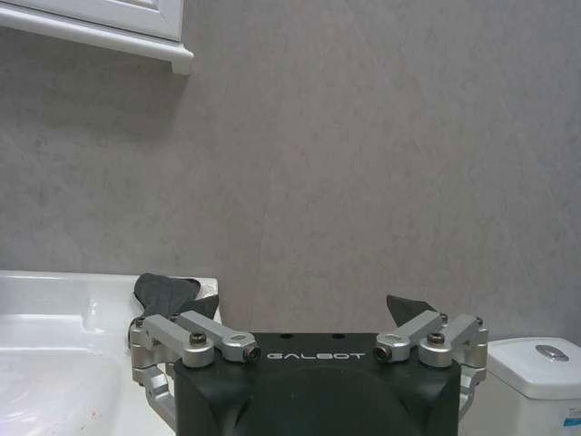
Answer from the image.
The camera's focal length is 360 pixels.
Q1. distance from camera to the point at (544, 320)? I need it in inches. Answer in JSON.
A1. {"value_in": 38.4}

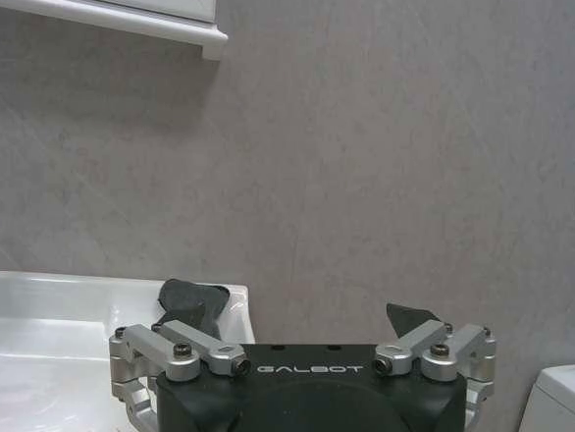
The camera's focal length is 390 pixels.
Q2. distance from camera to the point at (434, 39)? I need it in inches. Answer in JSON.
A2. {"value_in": 25.9}

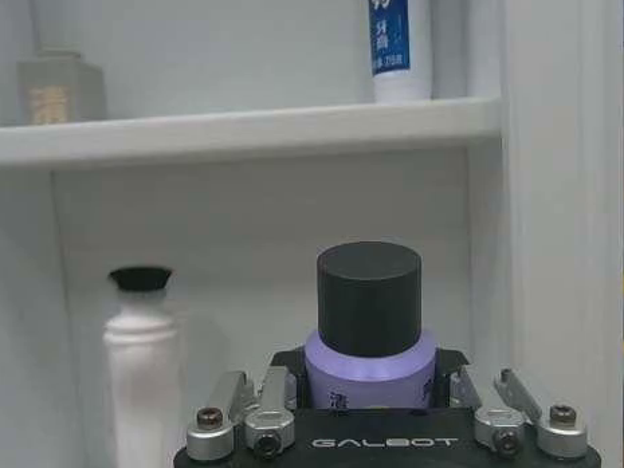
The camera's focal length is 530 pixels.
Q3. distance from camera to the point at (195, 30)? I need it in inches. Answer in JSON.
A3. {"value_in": 13.3}

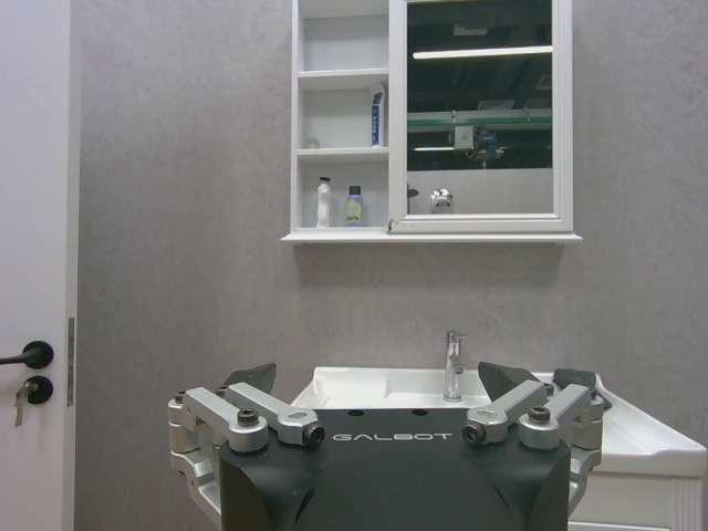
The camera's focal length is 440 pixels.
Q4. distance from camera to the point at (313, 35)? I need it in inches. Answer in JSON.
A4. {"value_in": 13.5}

